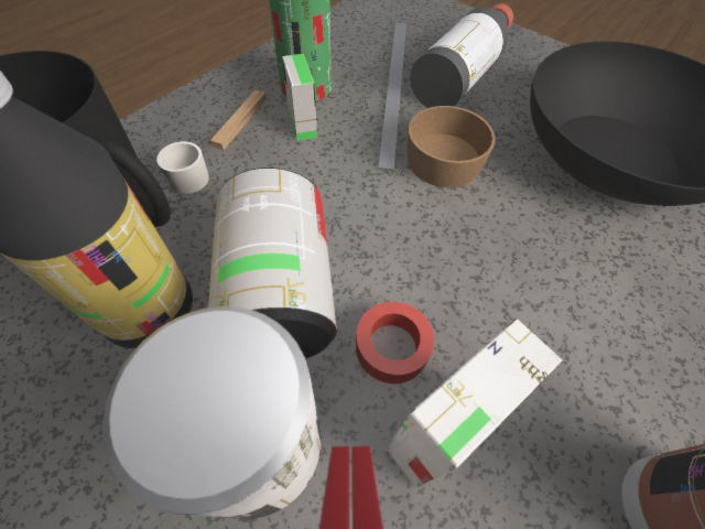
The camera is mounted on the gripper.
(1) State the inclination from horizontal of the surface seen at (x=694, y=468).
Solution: 90°
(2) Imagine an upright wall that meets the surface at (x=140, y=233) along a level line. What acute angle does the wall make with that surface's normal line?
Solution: 90°
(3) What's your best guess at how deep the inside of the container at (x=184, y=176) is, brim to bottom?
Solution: 0.9 inches
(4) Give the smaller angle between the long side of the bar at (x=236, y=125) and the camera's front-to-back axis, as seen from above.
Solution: 19°
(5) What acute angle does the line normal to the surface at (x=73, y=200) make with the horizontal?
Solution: 28°
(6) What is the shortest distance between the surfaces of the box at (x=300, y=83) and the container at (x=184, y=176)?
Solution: 3.4 inches
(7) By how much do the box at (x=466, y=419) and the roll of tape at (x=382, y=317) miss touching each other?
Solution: 0.8 inches
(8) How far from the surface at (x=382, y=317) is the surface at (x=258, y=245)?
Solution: 3.8 inches
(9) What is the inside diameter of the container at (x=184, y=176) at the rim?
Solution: 1.2 inches
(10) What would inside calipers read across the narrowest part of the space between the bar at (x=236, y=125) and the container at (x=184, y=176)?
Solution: 1.1 inches
